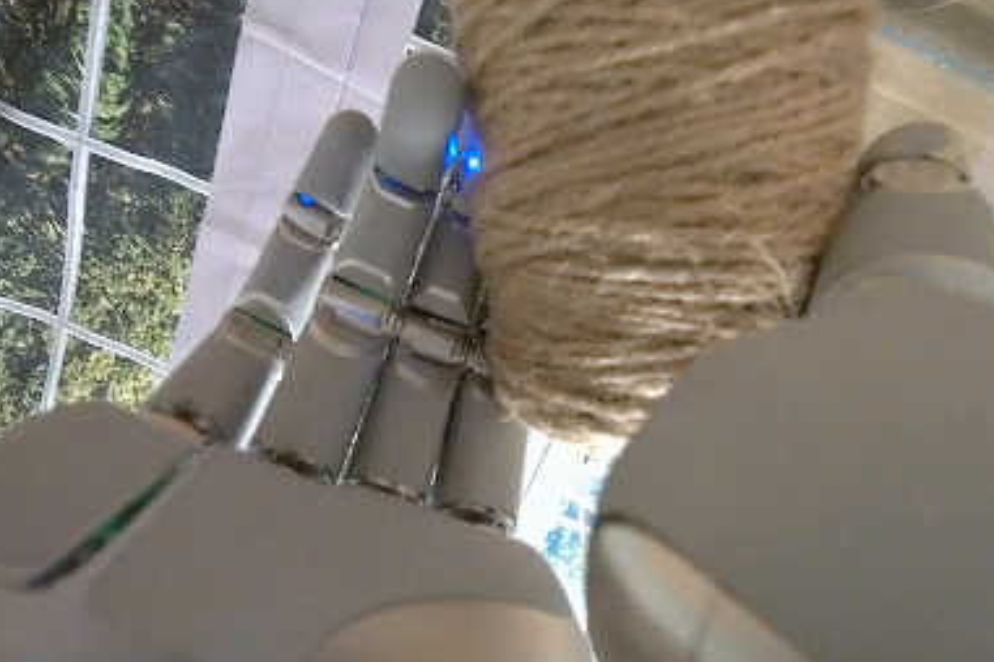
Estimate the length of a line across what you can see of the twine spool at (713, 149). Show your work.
True size ≈ 5.5 cm
Opposite edges: (486, 149), (857, 149)
Size in pixels = 857 − 486 = 371 px
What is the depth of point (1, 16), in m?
0.561
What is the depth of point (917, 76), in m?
0.358
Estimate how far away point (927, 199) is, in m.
0.082
